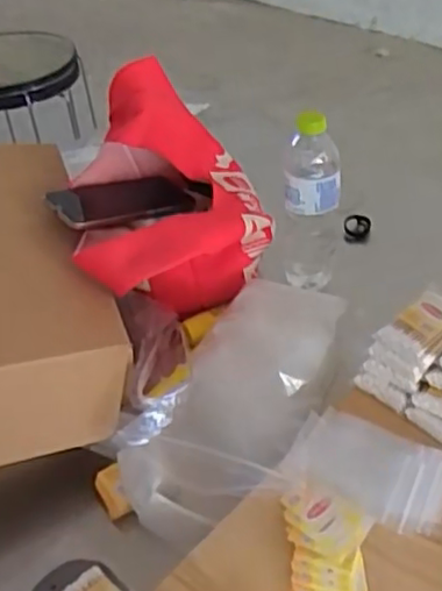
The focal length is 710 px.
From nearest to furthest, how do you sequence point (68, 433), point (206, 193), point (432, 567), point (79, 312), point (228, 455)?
point (432, 567) → point (228, 455) → point (68, 433) → point (79, 312) → point (206, 193)

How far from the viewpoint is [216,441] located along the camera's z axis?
64.3 centimetres

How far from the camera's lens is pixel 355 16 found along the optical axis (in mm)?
2625

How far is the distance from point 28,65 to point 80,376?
3.467 feet

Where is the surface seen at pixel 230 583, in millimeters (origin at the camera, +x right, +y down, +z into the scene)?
(10, 212, 568)

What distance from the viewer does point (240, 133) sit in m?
1.183

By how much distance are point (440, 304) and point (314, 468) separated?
19.0 centimetres

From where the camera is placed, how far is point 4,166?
2.940 feet

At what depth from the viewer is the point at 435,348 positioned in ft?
2.083

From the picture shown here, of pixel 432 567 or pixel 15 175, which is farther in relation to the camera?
pixel 15 175

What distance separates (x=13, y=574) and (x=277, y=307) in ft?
1.090

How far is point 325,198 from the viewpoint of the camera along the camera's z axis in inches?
30.91

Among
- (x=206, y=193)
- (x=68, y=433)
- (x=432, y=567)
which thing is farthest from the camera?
(x=206, y=193)

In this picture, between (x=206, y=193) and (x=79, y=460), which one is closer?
(x=79, y=460)

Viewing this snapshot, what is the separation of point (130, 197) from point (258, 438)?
39.2 centimetres

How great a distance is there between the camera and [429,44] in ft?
8.184

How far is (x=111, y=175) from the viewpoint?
0.923 metres

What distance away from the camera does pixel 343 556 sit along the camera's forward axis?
56.3 cm

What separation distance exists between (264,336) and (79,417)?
0.617 ft

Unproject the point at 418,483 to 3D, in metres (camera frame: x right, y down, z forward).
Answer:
(0.164, 0.154, 0.598)

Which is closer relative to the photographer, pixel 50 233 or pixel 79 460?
pixel 79 460

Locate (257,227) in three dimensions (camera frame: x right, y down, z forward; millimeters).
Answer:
(42, -79, 815)

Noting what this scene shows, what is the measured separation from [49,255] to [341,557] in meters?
0.451
